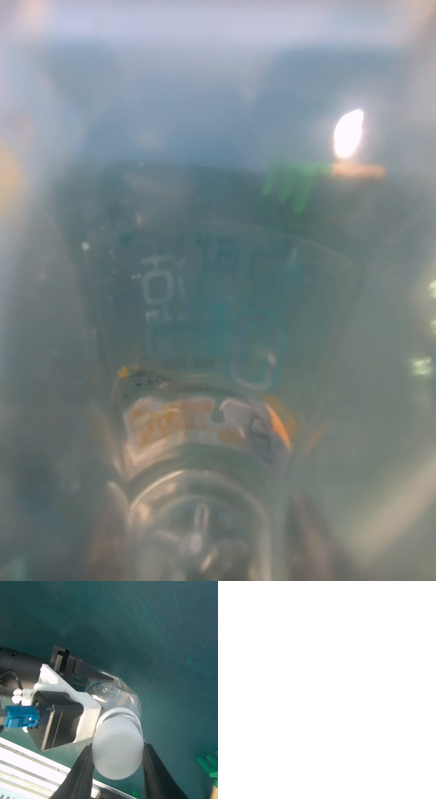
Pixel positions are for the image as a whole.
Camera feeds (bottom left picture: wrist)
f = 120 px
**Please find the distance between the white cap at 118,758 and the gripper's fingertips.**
0.9 cm

